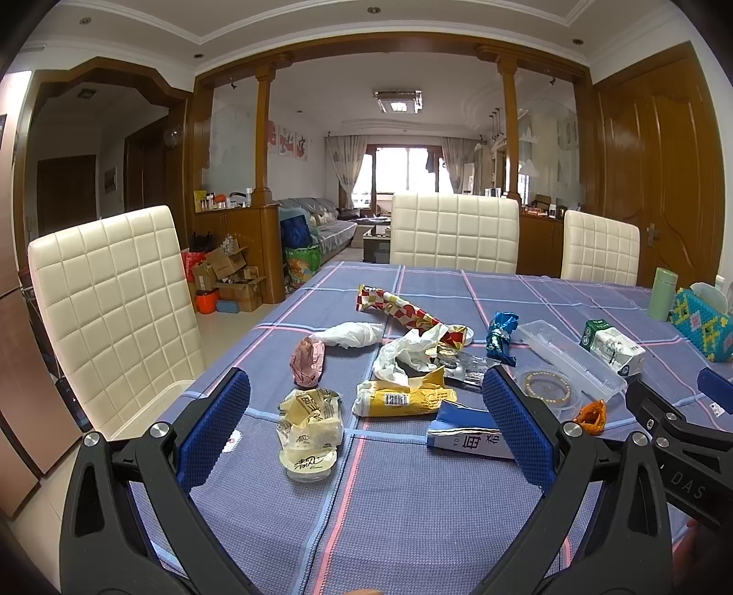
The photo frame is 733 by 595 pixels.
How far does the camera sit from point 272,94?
307.5 centimetres

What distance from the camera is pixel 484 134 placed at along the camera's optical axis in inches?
173.13

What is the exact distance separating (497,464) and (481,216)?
29.14 inches

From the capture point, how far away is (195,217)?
7.533ft

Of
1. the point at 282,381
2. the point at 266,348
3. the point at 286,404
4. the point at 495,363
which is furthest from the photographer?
the point at 266,348

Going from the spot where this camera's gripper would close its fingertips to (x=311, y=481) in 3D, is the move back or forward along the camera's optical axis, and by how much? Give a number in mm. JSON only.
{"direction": "forward", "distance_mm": 33}

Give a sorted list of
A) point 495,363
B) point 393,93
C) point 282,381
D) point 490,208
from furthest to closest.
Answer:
point 393,93 → point 490,208 → point 495,363 → point 282,381

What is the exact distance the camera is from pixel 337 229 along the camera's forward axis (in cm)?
436.7

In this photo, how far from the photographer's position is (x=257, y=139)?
79.46 inches

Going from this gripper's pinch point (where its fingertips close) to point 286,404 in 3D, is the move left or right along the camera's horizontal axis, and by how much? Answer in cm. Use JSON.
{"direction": "left", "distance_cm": 6.2}

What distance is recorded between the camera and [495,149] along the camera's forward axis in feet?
12.70

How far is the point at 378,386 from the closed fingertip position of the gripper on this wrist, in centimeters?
12.1

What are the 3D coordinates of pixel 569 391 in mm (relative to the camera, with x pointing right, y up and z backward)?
(224, -107, -238)

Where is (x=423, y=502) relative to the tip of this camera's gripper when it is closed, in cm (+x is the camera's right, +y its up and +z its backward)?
(3.9, -10.4, -1.7)

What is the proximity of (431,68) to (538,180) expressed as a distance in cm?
180.9

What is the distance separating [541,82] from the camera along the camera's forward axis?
1881mm

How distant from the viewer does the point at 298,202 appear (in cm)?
439.3

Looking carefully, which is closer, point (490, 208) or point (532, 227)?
point (490, 208)

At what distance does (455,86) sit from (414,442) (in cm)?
403.3

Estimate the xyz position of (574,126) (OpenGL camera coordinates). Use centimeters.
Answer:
(189.3, 152.9, -169.3)

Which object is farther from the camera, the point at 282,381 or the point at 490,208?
the point at 490,208

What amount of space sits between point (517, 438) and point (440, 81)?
12.985 ft

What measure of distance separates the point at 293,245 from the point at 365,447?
2774 millimetres

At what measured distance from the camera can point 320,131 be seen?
4.96 meters

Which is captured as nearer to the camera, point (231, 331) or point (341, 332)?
point (341, 332)

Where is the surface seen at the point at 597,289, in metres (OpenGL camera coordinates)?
(0.607, 0.011, -0.560)

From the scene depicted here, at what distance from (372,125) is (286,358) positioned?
17.808 ft
